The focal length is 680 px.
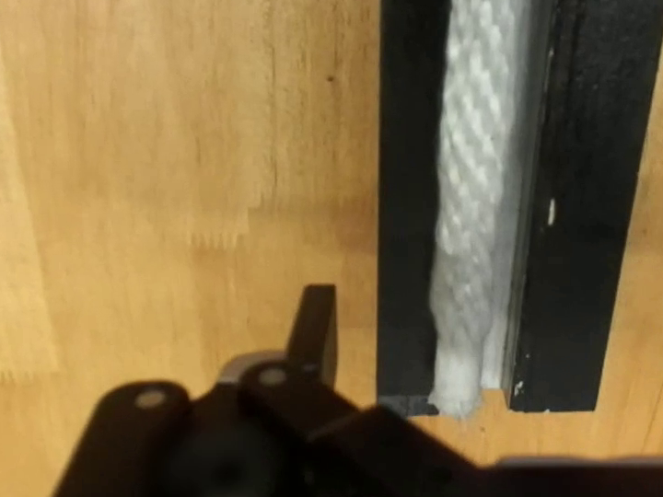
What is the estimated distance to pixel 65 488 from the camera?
0.092 metres

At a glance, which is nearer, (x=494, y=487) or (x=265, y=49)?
(x=494, y=487)

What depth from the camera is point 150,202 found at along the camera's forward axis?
24.5cm

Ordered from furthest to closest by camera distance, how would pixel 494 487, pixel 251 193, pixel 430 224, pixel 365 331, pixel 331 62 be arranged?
pixel 365 331, pixel 251 193, pixel 331 62, pixel 430 224, pixel 494 487

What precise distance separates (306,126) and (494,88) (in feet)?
0.297

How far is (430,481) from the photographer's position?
0.273 feet

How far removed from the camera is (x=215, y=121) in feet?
0.755

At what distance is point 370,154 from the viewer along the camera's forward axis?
0.231 m

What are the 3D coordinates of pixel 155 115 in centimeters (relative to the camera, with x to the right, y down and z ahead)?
(-5.8, -4.4, 23.1)

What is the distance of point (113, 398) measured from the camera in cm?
11.2

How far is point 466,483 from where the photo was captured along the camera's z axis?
0.269 feet

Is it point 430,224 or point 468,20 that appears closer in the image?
point 468,20

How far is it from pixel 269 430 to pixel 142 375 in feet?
0.604

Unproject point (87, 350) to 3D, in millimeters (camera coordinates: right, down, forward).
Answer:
(-94, 40, 275)

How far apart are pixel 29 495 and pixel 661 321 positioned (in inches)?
10.89

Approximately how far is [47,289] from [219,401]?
0.169m

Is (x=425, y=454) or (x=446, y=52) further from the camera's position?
(x=446, y=52)

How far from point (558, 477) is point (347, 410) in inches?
1.28

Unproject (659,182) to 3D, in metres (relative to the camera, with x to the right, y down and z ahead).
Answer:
(0.115, -0.023, 0.227)

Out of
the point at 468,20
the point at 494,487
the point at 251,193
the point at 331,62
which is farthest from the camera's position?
the point at 251,193

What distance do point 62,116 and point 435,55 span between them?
0.448ft

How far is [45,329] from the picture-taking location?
0.272 metres

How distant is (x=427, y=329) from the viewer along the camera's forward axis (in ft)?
0.628
